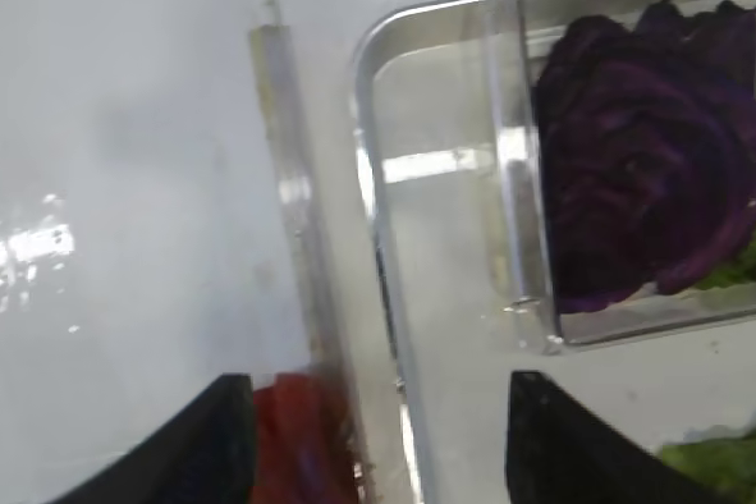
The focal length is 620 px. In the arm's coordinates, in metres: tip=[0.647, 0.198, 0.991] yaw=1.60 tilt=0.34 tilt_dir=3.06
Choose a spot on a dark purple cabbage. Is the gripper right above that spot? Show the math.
Dark purple cabbage: at (661, 142)
Where the gripper would land: (362, 323)
Gap right in the picture: about 0.113 m
Gap up in the picture: about 0.073 m
Picture right, in the arm's axes = (cos(yaw), sin(yaw)) = (cos(1.60), sin(1.60)) = (-0.029, 1.000)
Picture up, in the arm's axes = (-sin(yaw), cos(yaw)) = (-1.000, -0.029)
Move = gap right * picture right + gap up * picture up = 0.113 * (-0.029, 1.000) + 0.073 * (-1.000, -0.029) = (-0.076, 0.111) m
Target = tip + move = (0.647, 0.198) + (-0.076, 0.111) = (0.571, 0.309) m
Length of the move = sqrt((-0.076)^2 + 0.111^2) = 0.135 m
Lined up (within 0.02 m)? 0.135 >= 0.02, so no
